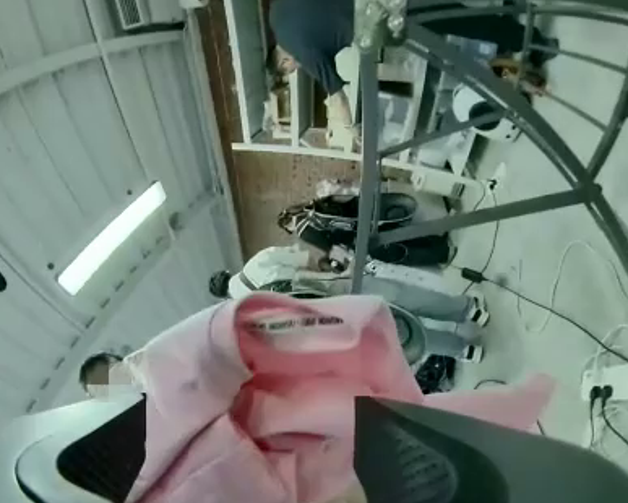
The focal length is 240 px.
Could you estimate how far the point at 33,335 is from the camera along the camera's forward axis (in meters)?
1.009

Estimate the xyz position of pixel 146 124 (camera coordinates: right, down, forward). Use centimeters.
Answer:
(-153.7, -131.8, 192.2)

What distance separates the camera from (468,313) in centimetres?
130.6

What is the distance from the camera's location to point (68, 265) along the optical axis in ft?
3.531

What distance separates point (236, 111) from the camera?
2432mm

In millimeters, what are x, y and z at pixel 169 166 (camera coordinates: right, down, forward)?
(-1548, -1006, 2374)

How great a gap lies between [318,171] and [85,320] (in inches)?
112.26

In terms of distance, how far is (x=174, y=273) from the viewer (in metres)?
2.818

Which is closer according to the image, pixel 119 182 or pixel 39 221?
pixel 39 221

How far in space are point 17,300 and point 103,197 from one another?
1111 millimetres

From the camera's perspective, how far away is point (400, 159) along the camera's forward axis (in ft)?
6.069

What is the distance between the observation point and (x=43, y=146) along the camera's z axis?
3.211ft

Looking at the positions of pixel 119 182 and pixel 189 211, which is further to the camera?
pixel 189 211

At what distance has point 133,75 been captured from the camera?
1610mm

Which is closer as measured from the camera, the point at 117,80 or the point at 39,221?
the point at 39,221

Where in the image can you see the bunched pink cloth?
(273, 406)

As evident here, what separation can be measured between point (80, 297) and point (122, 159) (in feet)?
4.340

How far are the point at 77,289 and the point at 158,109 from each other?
195.0 centimetres
